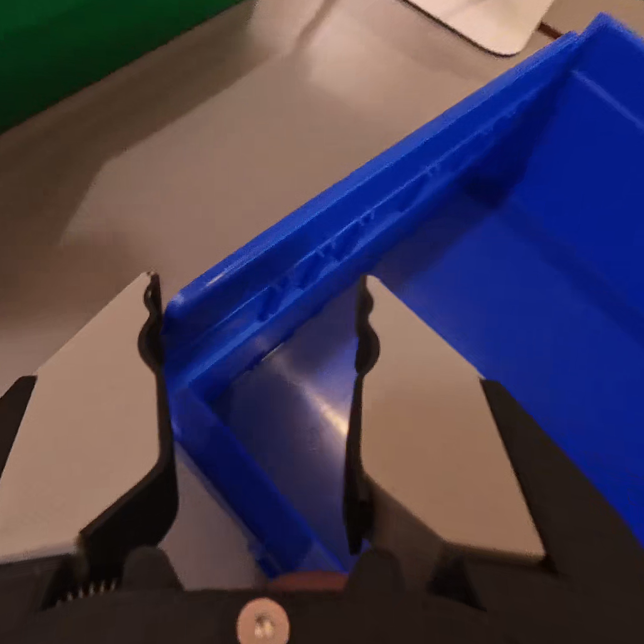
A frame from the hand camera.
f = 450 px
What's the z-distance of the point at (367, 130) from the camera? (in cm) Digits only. 31.5
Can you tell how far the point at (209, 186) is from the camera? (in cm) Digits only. 25.3
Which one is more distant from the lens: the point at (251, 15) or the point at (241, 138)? point at (251, 15)
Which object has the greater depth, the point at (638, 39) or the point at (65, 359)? point at (638, 39)
